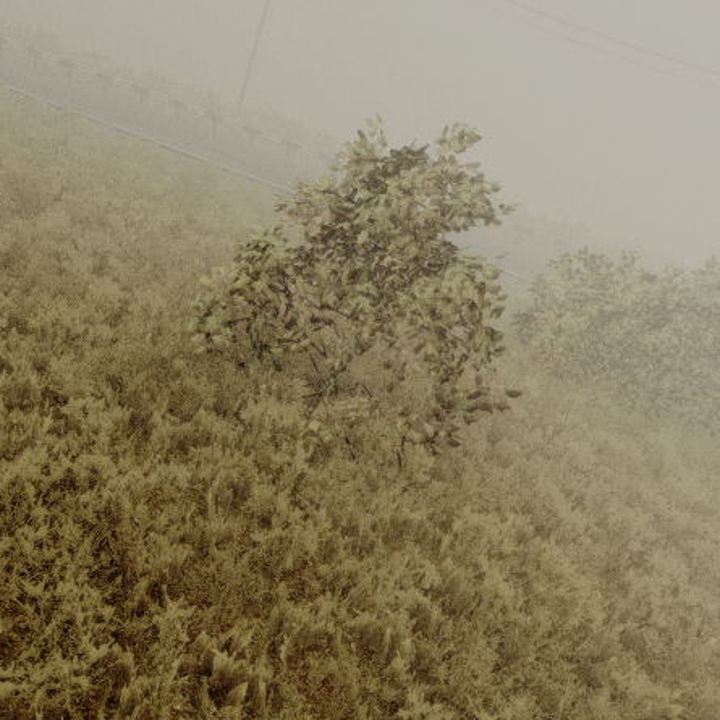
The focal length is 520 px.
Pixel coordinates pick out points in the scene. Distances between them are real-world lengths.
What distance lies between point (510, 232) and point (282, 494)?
2543cm

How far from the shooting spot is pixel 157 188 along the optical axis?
1197cm

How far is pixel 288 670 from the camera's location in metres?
4.07

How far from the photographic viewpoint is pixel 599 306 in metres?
10.6

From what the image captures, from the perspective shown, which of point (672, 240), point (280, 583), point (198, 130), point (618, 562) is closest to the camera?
point (280, 583)

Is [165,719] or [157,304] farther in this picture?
[157,304]

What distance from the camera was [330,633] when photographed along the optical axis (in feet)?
13.5

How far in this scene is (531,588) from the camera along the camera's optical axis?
526 cm

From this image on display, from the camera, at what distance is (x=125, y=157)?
14.2 m

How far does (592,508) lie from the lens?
23.0 feet

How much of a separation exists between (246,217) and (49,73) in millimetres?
19824

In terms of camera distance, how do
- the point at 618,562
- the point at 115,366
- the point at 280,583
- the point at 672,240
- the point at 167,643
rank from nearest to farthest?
the point at 167,643 < the point at 280,583 < the point at 115,366 < the point at 618,562 < the point at 672,240

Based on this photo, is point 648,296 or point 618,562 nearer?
point 618,562

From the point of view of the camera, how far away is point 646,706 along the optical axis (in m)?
4.67

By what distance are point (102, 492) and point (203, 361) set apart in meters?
2.43

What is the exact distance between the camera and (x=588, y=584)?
5104mm

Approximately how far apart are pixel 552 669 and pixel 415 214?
14.1ft

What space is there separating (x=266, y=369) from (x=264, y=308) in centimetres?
105

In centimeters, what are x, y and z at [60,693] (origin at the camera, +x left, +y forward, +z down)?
(176, 306, 193)

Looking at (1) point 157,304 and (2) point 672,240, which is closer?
(1) point 157,304

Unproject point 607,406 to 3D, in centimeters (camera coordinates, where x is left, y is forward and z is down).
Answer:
(-484, 1072, 87)

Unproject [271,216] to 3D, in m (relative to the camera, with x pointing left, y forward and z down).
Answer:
(2.42, 13.48, -3.90)
